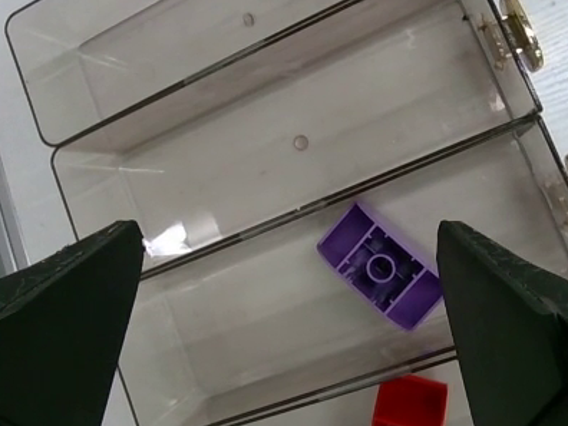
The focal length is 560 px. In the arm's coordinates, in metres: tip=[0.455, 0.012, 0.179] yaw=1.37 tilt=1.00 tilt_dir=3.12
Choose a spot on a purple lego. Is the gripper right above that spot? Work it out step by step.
Purple lego: at (367, 257)
Spot straight below the gripper: (366, 225)
Offset right in the picture: about 0.001 m
Offset up in the picture: about -0.015 m
Picture right, in the arm's axes = (cos(yaw), sin(yaw)) = (cos(1.37), sin(1.37)) = (0.199, 0.980)
Picture up, in the arm's axes = (-sin(yaw), cos(yaw)) = (-0.980, 0.199)
Move = offset right * picture right + offset up * picture up = 0.001 * (0.199, 0.980) + (-0.015) * (-0.980, 0.199) = (0.015, -0.002) m
New position = tip + move = (0.455, 0.012) + (0.015, -0.002) = (0.470, 0.010) m
Length of the move = sqrt(0.015^2 + (-0.002)^2) = 0.015 m
Lined up (within 0.02 m)? 0.015 < 0.02, so yes
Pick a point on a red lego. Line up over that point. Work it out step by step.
Red lego: at (409, 415)
Spot straight below the gripper: (366, 225)
Offset right in the picture: about 0.020 m
Offset up in the picture: about -0.087 m
Picture right, in the arm's axes = (cos(yaw), sin(yaw)) = (cos(1.37), sin(1.37)) = (0.199, 0.980)
Picture up, in the arm's axes = (-sin(yaw), cos(yaw)) = (-0.980, 0.199)
Move = offset right * picture right + offset up * picture up = 0.020 * (0.199, 0.980) + (-0.087) * (-0.980, 0.199) = (0.089, 0.002) m
New position = tip + move = (0.455, 0.012) + (0.089, 0.002) = (0.544, 0.014) m
Length of the move = sqrt(0.089^2 + 0.002^2) = 0.089 m
Lined up before moving (within 0.02 m)? 0.089 >= 0.02, so no
